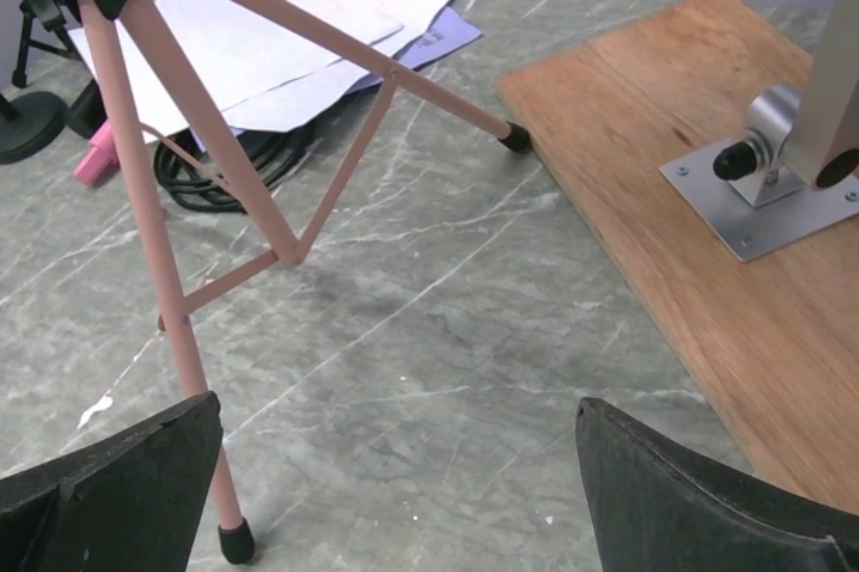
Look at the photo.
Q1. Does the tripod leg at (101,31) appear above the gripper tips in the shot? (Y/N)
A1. Y

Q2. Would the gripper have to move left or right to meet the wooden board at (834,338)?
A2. right

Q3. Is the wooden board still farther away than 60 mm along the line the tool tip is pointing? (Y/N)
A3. Y

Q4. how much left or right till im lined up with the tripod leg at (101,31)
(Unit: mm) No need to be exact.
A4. 136 mm left

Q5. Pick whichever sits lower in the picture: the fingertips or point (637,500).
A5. point (637,500)

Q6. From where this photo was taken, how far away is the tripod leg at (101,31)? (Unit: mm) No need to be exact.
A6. about 269 mm

